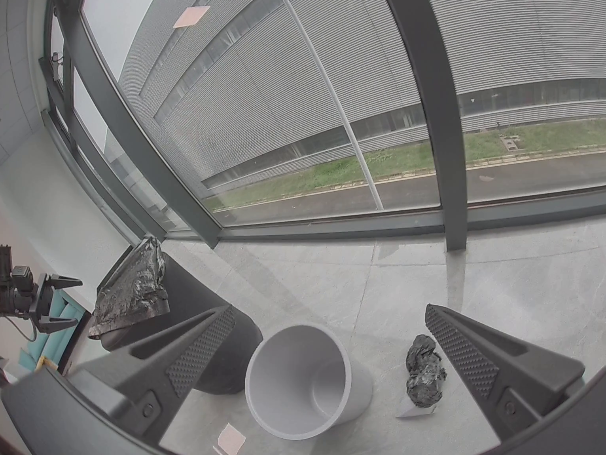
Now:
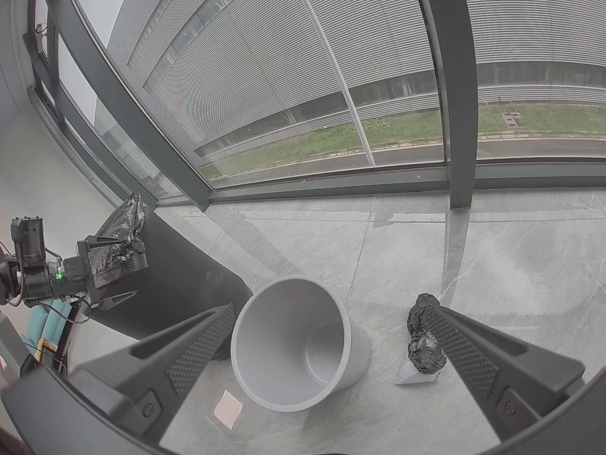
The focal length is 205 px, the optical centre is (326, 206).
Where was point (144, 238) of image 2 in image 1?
[165, 284]
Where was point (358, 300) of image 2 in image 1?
[361, 340]
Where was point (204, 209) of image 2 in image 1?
[213, 246]
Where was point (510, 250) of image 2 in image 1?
[504, 289]
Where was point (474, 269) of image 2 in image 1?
[469, 309]
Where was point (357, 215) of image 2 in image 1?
[360, 258]
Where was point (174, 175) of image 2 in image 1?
[181, 209]
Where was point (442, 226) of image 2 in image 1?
[440, 268]
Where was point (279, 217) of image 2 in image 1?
[286, 259]
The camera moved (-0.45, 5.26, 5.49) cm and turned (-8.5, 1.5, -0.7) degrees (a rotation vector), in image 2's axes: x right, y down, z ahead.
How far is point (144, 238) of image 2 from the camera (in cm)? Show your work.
Same point in image 1: (165, 284)
Lens distortion: too large to triangulate
Estimated depth: about 35.0 cm
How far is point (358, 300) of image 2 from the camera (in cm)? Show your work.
Same point in image 1: (361, 340)
Lens distortion: too large to triangulate
Estimated depth: about 51.7 cm
